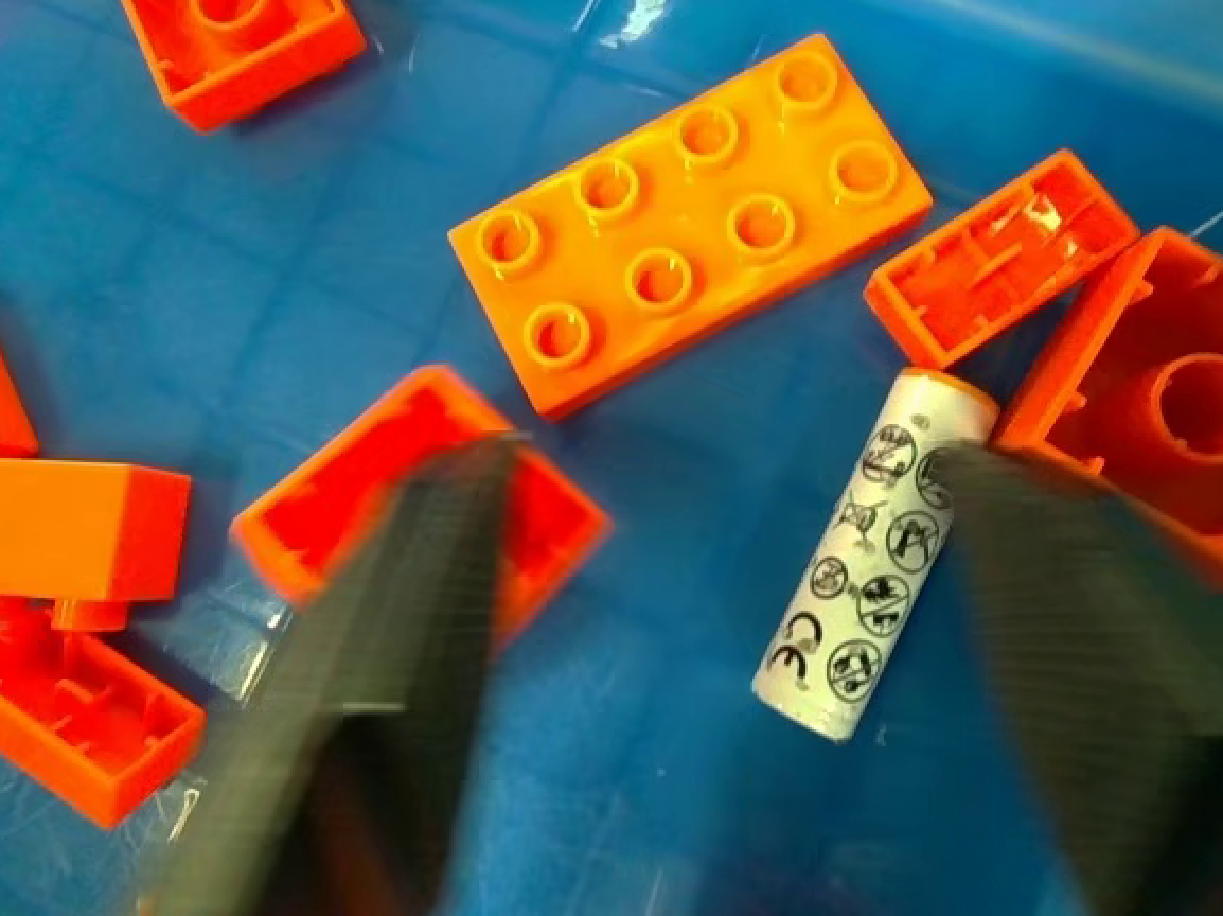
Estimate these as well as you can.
Edge to edge, how wide is the silvery-white cylindrical battery? I need it in cm. Reply in plain English. Answer: The real-world width of the silvery-white cylindrical battery is close to 1.4 cm.
Give the true size of the silvery-white cylindrical battery along its longest axis. I need it in cm. Reply in plain English. Answer: Tip to tip, the silvery-white cylindrical battery measures about 5.0 cm.
How much distance separates the camera from the silvery-white cylindrical battery? I need it in cm. Reply in plain English. Answer: The distance between the camera and the silvery-white cylindrical battery comes out to 11.1 cm.
